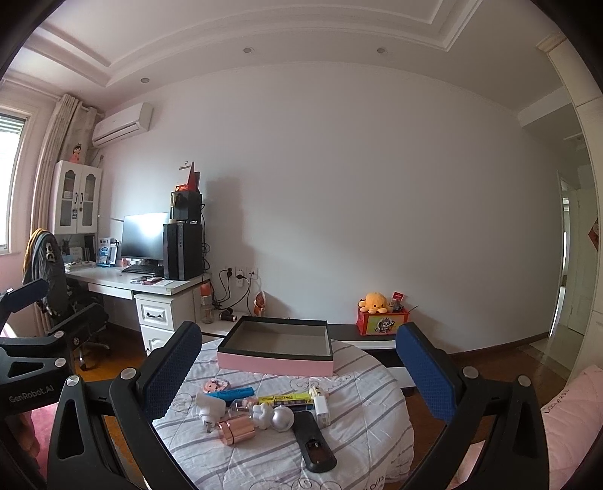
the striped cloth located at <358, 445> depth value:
274 mm
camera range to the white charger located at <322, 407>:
343 mm
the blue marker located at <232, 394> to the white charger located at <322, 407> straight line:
173 mm
